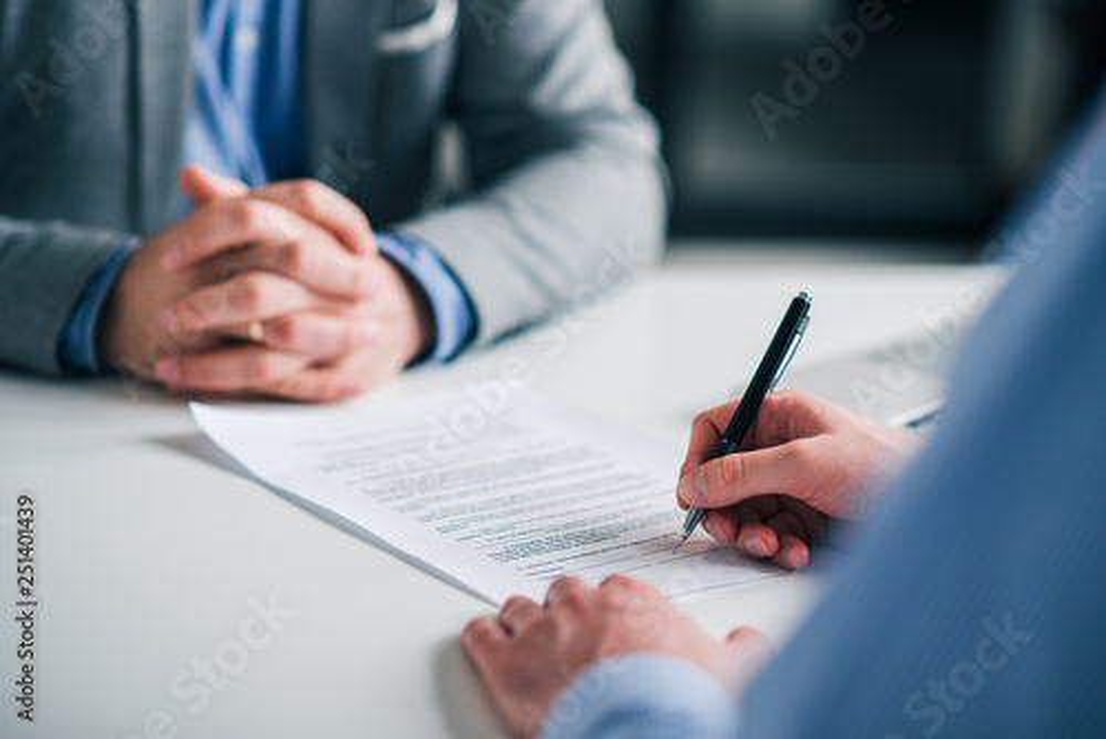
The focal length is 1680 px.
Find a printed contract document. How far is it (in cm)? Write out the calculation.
Pixel: (485, 490)
Edge pixels: (193, 414), (777, 569)
Size in pixels = √((777 − 193)² + (569 − 414)²) = 604 px
Real size ≈ 31.0 cm
Distance = focal length × real size ÷ size in pixels = 1680 × 31.0 ÷ 604 = 86.2 cm
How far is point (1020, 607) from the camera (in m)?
0.558
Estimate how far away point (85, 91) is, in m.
1.187
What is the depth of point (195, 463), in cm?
88.5
